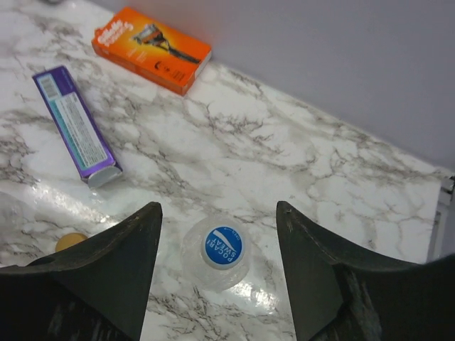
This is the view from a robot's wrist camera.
If the gripper were to line up with the purple box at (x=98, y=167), would it shift left or right?
left
Please find the distance between the blue cap and the gripper's fingertips. In inches, please.
~1.7 inches
Depth estimate for the purple box, please. In inches, please.
~14.5 inches
